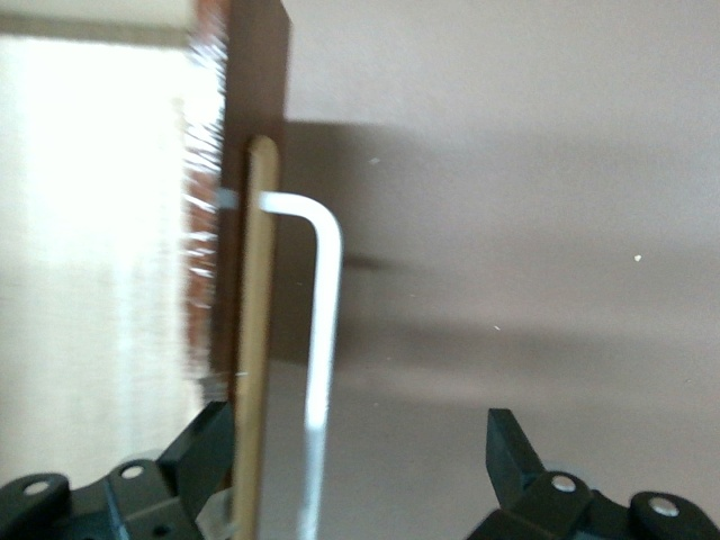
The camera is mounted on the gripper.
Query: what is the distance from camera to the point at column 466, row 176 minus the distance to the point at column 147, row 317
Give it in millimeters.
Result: Approximately 76 millimetres.
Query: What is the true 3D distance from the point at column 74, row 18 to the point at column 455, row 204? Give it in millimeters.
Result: Approximately 230 millimetres.
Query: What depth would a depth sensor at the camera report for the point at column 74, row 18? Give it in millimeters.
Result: Approximately 201 millimetres.
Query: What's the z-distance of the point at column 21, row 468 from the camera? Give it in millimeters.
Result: Approximately 240 millimetres.
